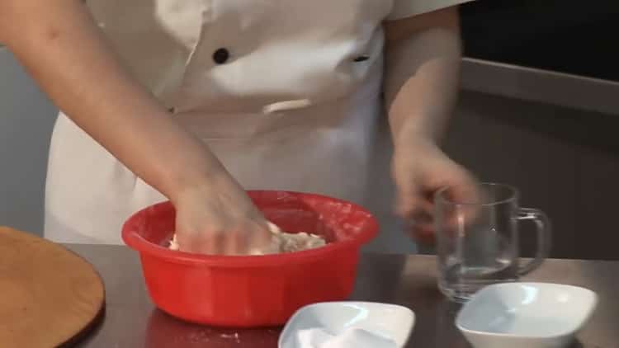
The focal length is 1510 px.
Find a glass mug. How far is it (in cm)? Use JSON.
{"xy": [484, 240], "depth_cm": 173.8}
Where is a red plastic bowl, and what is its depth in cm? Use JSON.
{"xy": [253, 273], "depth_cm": 158.0}
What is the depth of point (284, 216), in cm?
181.7
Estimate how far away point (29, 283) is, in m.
1.745
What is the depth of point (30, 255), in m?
1.826
